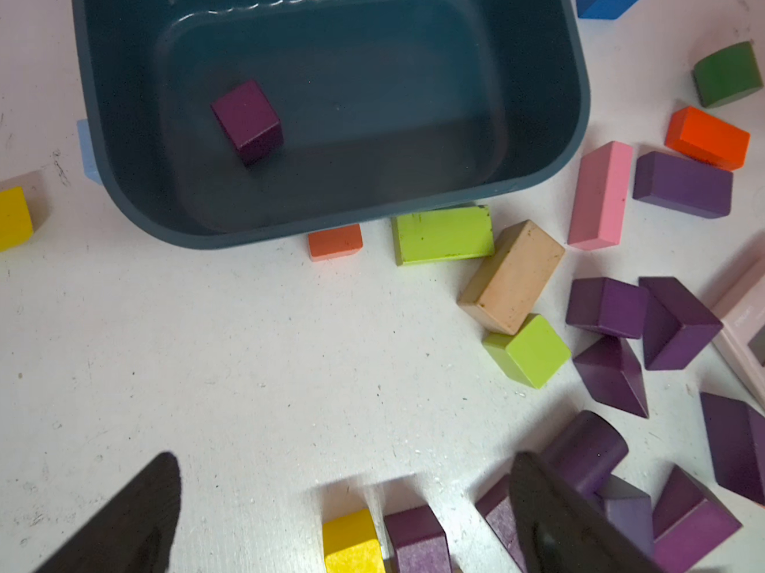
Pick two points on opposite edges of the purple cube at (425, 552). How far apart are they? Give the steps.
Actual size ~ 3.0 cm
Edges: (393, 560), (448, 547)
Size in pixels = sqrt((448 - 393)**2 + (560 - 547)**2) = 57 px
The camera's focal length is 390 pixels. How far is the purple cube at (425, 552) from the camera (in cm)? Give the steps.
Distance = focal length * actual size / size in pixels = 390 * 3.0 / 57 = 20.5 cm
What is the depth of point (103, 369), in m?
0.222
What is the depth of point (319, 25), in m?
0.250
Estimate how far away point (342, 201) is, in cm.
24.2
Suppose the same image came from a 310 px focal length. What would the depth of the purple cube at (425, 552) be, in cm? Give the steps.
Distance = focal length * actual size / size in pixels = 310 * 3.0 / 57 = 16.3 cm
